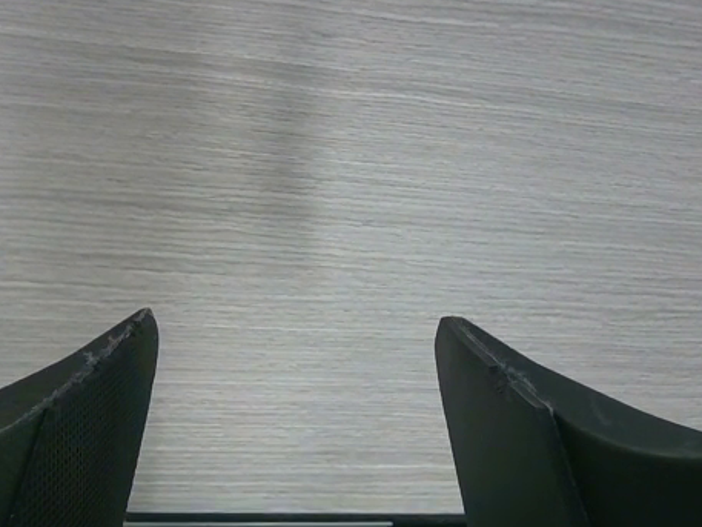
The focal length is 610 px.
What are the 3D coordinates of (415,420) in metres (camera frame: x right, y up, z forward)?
(0.034, -0.084, 0.328)

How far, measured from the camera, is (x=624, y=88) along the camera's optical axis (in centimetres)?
31.2

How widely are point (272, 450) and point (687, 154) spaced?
10.60 inches

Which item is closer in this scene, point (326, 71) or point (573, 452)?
point (573, 452)

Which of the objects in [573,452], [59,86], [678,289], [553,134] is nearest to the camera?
[573,452]

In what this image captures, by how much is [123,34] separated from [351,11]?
0.338 ft

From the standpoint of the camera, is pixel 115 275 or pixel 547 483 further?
pixel 115 275

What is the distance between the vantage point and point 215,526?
31.9 cm

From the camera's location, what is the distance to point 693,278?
1.131ft

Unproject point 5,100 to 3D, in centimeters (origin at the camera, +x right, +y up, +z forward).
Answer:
(-15.2, 7.1, 25.3)

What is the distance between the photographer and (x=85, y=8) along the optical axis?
252 millimetres

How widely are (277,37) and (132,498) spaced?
240 millimetres

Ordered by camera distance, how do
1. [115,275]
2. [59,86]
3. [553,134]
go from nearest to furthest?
[59,86]
[115,275]
[553,134]

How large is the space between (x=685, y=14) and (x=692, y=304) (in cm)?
15.5

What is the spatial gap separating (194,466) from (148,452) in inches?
0.97

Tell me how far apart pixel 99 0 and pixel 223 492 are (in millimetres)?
246

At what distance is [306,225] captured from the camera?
29.3cm

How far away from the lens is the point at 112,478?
0.363 ft

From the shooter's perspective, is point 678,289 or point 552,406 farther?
point 678,289

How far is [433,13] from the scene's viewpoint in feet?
0.93

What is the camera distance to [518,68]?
29.8 centimetres

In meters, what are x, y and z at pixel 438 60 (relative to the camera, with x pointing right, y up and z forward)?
(0.042, 0.097, 0.289)

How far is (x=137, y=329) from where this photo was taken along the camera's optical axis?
13.0cm
